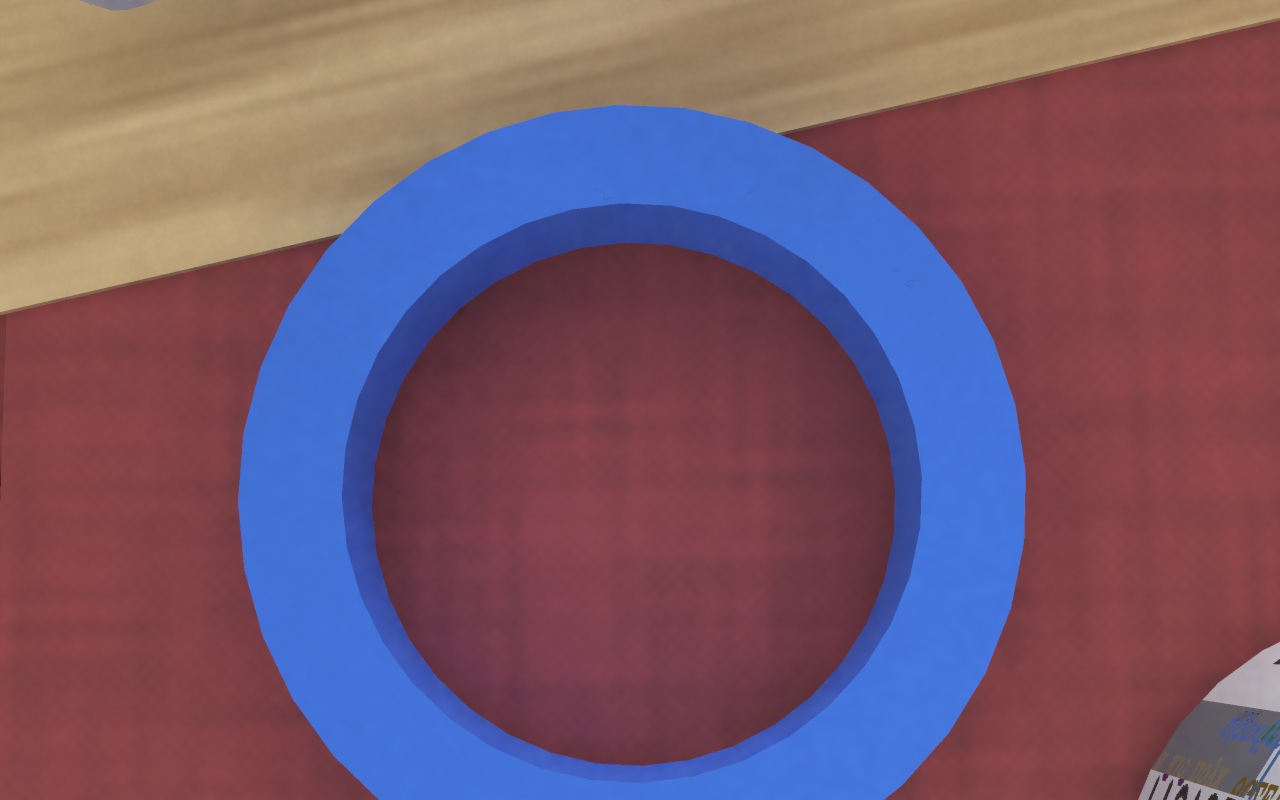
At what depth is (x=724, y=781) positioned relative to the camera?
21.4cm

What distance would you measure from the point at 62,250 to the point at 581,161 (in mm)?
82

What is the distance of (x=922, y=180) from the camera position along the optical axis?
0.250 m

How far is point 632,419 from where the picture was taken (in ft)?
0.808

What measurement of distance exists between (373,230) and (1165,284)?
0.382 feet

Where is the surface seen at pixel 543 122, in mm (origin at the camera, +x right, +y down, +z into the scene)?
(-13, -37, 225)

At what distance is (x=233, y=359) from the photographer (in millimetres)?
248

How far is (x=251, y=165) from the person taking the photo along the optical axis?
250 mm

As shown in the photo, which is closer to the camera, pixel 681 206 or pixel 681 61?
pixel 681 206

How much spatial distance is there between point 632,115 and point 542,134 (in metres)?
0.012

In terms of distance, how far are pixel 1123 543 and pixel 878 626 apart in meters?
0.043

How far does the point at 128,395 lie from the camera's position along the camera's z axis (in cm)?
24.7

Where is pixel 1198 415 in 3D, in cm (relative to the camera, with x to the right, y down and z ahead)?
(8.2, 0.2, 24.6)

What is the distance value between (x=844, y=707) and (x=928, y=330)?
0.051 meters

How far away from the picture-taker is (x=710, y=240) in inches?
9.40

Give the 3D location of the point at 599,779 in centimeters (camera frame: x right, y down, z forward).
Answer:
(-0.5, 4.9, 21.6)

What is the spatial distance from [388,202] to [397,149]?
0.092 feet

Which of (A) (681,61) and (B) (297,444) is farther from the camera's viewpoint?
(A) (681,61)

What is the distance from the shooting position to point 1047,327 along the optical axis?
0.812 feet

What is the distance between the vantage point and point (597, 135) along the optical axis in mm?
225
